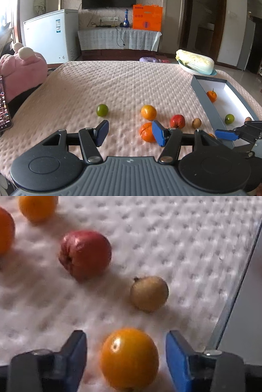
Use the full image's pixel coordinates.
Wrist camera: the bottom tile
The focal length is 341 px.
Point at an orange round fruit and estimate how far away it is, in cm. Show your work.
Pixel: (129, 359)
Edges: (98, 360), (159, 360)
Span in pixels = 159 − 98 = 61 px
Real span ≈ 3.2 cm
Depth = focal length × real span ÷ span in pixels = 341 × 3.2 ÷ 61 = 17.9 cm
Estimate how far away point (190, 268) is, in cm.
27.3
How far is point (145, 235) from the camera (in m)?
0.29
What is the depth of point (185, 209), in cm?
34.3
